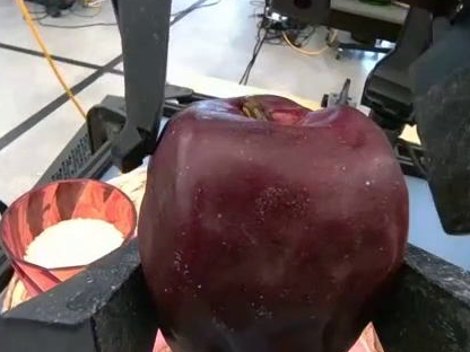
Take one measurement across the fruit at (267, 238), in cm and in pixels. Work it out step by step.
Physical size ≈ 5.9 cm
Edge pixels: (138, 238), (407, 238)
Size in pixels = 407 − 138 = 269 px
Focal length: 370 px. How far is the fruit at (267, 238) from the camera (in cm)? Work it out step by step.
Distance = focal length × physical size ÷ size in pixels = 370 × 5.9 ÷ 269 = 8.1 cm
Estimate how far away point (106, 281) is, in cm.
7.0
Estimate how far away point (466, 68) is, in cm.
11.0
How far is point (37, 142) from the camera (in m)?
1.87
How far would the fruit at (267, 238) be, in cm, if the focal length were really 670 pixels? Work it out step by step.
Distance = focal length × physical size ÷ size in pixels = 670 × 5.9 ÷ 269 = 14.7 cm
